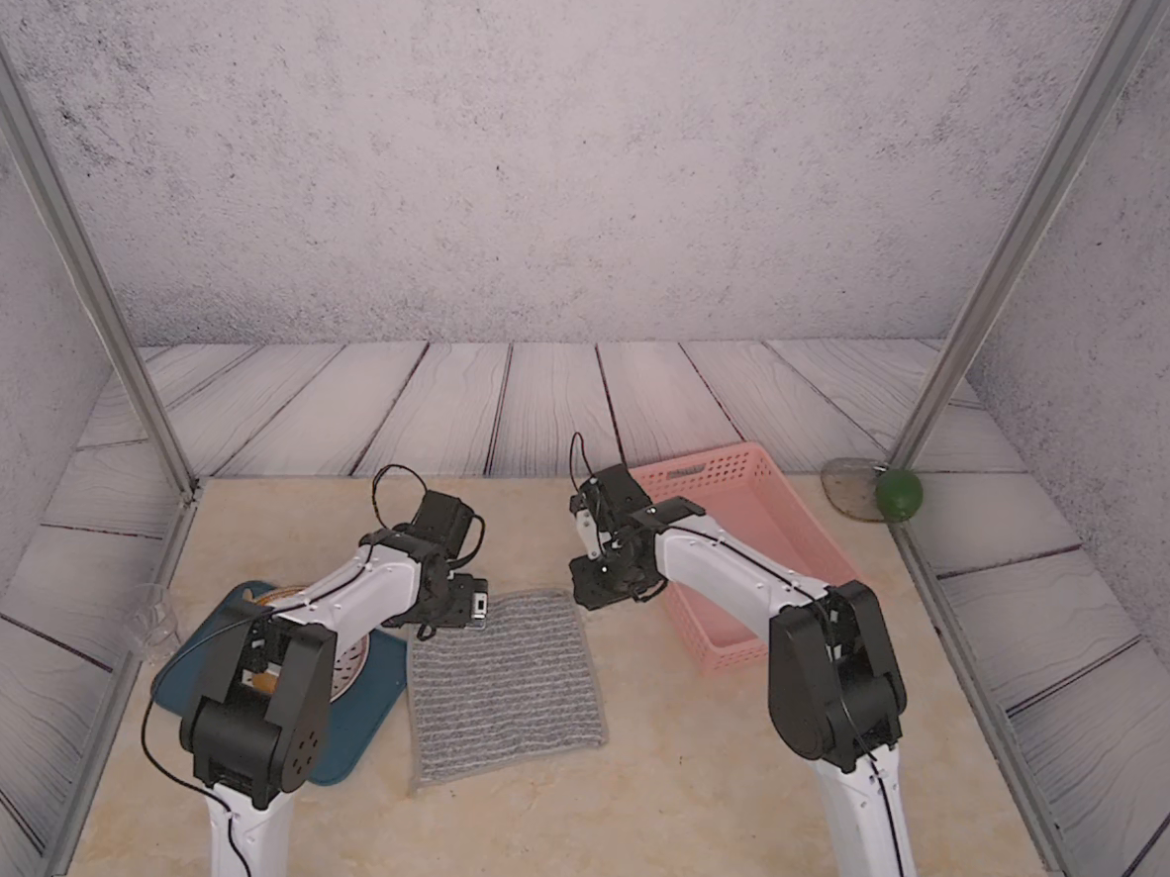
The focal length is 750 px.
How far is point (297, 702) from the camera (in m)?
0.538
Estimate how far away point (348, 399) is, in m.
1.156
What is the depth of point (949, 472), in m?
1.129
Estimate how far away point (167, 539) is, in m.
1.224
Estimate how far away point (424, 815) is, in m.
0.885
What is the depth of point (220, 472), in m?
1.268
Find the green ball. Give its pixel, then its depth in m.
(900, 494), 1.164 m
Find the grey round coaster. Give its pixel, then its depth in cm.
(853, 485), 122.9 cm
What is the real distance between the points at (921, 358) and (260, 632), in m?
1.015
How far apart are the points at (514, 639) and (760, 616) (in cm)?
45.4
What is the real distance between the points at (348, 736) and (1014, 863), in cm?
78.7
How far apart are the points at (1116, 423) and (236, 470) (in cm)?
121.2
